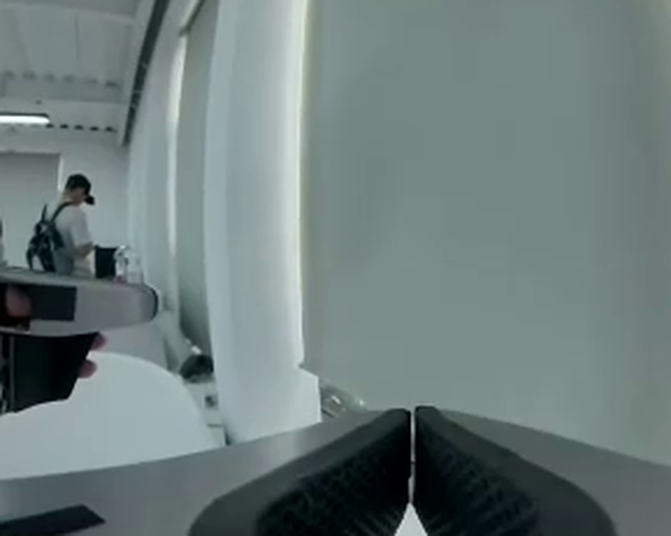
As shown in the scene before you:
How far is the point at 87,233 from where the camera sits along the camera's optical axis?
2.489 m

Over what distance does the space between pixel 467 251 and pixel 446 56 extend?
31.2 cm

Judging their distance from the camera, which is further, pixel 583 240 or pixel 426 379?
pixel 426 379

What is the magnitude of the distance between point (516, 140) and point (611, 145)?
0.409 feet

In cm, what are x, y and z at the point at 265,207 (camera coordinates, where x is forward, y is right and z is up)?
(86.2, -17.3, 14.5)

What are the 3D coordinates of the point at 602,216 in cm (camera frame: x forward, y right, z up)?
(31.6, 29.3, 5.3)

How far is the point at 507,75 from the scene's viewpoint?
0.392m

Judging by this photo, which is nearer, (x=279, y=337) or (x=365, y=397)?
(x=365, y=397)

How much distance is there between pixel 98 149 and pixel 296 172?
6328 millimetres

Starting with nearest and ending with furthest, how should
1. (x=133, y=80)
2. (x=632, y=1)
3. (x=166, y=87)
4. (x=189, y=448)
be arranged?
(x=632, y=1)
(x=189, y=448)
(x=166, y=87)
(x=133, y=80)

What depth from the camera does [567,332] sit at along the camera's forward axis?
36.3cm

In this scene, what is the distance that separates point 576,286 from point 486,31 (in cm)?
38.2

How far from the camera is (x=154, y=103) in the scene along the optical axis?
252.4 centimetres

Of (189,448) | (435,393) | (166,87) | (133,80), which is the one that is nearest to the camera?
(435,393)

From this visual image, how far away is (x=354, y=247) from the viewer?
71.0 cm

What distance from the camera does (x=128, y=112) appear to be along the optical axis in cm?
434.4

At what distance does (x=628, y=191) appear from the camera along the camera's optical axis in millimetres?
289

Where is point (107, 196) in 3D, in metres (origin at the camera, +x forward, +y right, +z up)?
(5.629, -3.923, 1.137)

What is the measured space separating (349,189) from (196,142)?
152.4 cm

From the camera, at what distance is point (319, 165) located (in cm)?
80.6

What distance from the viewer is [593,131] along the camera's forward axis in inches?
12.23

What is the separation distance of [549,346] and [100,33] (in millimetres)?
4080

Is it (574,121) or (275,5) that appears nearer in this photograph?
(574,121)
